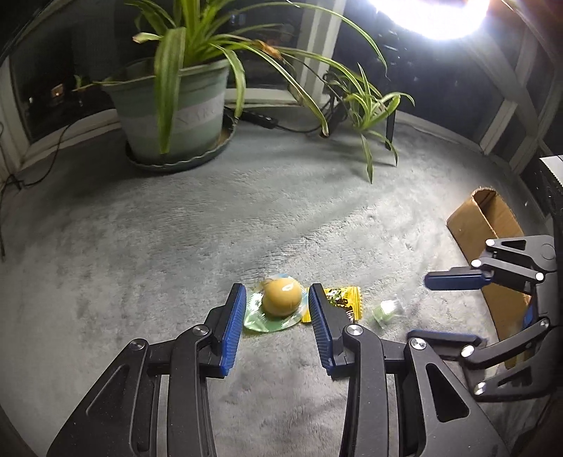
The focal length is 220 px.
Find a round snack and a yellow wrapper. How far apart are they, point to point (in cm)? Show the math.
Round snack: pixel (282, 294), depth ≈ 14.2 cm
Yellow wrapper: pixel (345, 297), depth ≈ 15.7 cm
Offset in the image plane ≈ 5.0 cm
Depth offset = 15.7 − 14.2 = 1.5 cm
Total distance = √(offset in the image plane² + depth offset²) = √(5.0² + 1.5²) = 5.2 cm
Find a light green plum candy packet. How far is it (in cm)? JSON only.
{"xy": [257, 321], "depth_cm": 14.5}
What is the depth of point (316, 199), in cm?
22.3
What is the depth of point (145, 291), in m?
0.143
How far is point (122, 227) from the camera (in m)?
0.171
